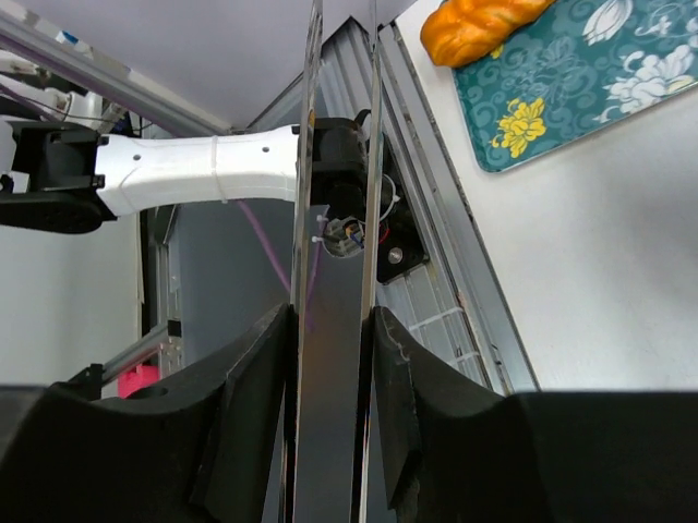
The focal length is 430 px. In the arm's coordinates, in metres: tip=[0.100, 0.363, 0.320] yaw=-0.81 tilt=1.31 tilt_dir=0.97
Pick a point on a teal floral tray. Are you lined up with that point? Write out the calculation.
Teal floral tray: at (597, 60)
Going straight down, the gripper lands at: (557, 381)
Offset right in the image ≈ 0.085 m
Offset up in the image ≈ 0.293 m
Image right, in the arm's axes = (cos(yaw), sin(yaw)) = (cos(-0.81), sin(-0.81)) = (0.689, -0.724)
Image up, in the arm's axes = (-sin(yaw), cos(yaw)) = (0.724, 0.689)
Move = offset right × image right + offset up × image up = 0.085 × (0.689, -0.724) + 0.293 × (0.724, 0.689) = (0.271, 0.140) m
Target = tip + move = (0.100, 0.363) + (0.271, 0.140) = (0.371, 0.503) m
Distance to move = √(0.271² + 0.140²) = 0.305 m
Lined up (within 0.02 m)? 0.305 ≥ 0.02, so no
